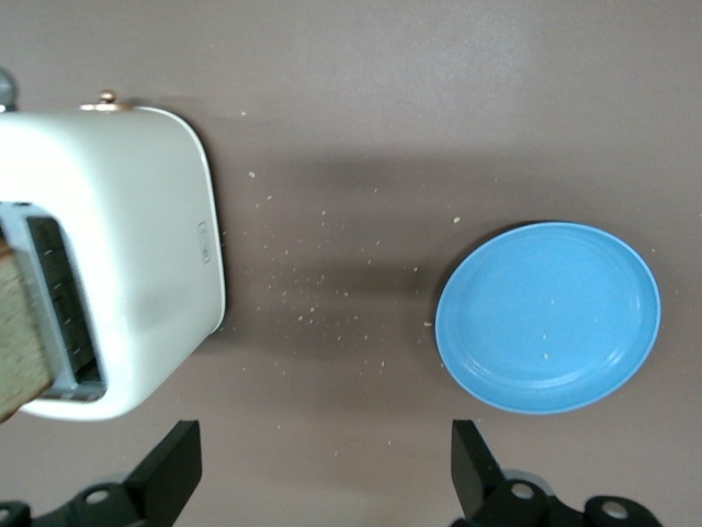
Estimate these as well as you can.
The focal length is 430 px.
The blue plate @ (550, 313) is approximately 19.7 centimetres in width.
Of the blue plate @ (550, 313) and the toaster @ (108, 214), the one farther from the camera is the blue plate.
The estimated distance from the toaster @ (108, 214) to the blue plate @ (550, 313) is 37.8 centimetres.
